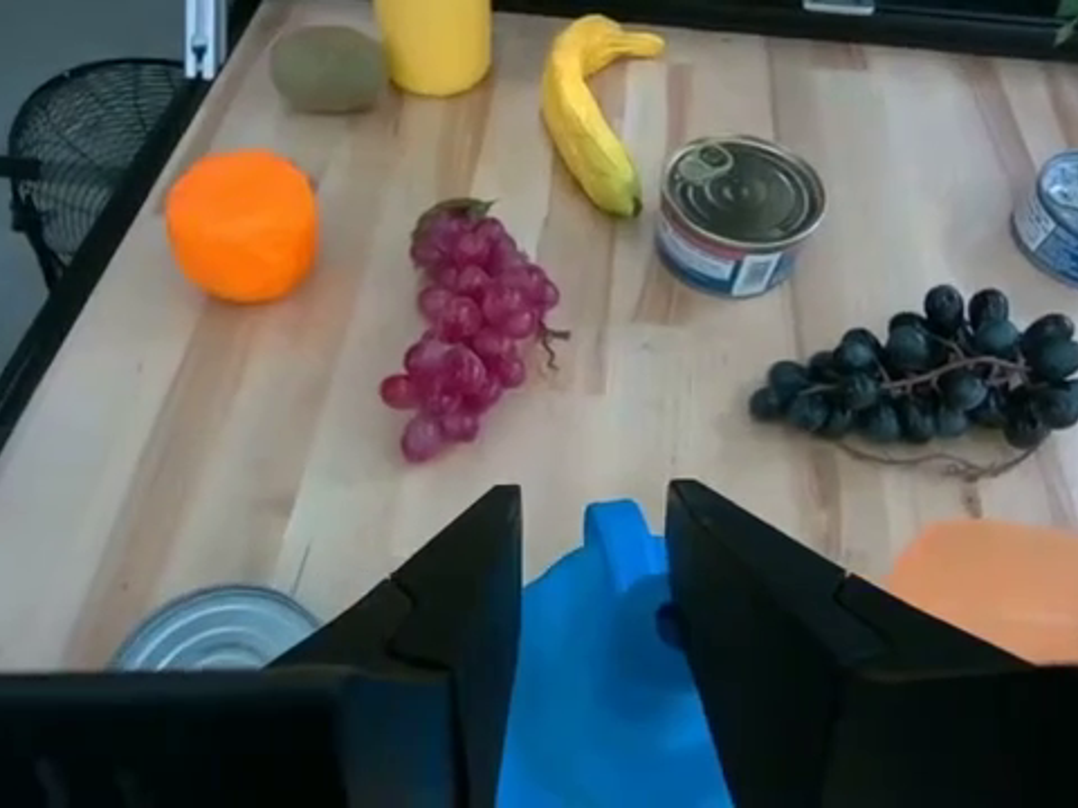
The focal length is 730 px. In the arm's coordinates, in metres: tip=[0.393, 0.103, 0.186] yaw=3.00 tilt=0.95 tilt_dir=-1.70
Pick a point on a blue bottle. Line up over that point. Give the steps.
Blue bottle: pixel (605, 744)
Where the gripper would land: (606, 549)
Gap right in the image ≈ -0.001 m
Gap up in the image ≈ -0.027 m
Image right, in the arm's axes = (cos(yaw), sin(yaw)) = (cos(3.00), sin(3.00)) = (-0.990, 0.141)
Image up, in the arm's axes = (-sin(yaw), cos(yaw)) = (-0.141, -0.990)
Move = gap right × image right + gap up × image up = -0.001 × (-0.990, 0.141) + (-0.027) × (-0.141, -0.990) = (0.005, 0.027) m
Goal = tip + move = (0.393, 0.103) + (0.005, 0.027) = (0.398, 0.130) m
Length of the move = √(0.005² + 0.027²) = 0.027 m
Lined up before the move (within 0.02 m)? 0.027 ≥ 0.02, so no
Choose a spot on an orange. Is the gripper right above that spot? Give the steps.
Orange: pixel (241, 216)
Where the gripper would land: (606, 549)
Gap right in the image ≈ -0.153 m
Gap up in the image ≈ 0.217 m
Image right, in the arm's axes = (cos(yaw), sin(yaw)) = (cos(3.00), sin(3.00)) = (-0.990, 0.141)
Image up, in the arm's axes = (-sin(yaw), cos(yaw)) = (-0.141, -0.990)
Move = gap right × image right + gap up × image up = -0.153 × (-0.990, 0.141) + 0.217 × (-0.141, -0.990) = (0.121, -0.236) m
Goal = tip + move = (0.393, 0.103) + (0.121, -0.236) = (0.514, -0.133) m
Length of the move = √(0.121² + (-0.236)²) = 0.265 m
Lined up (within 0.02 m)? 0.265 ≥ 0.02, so no
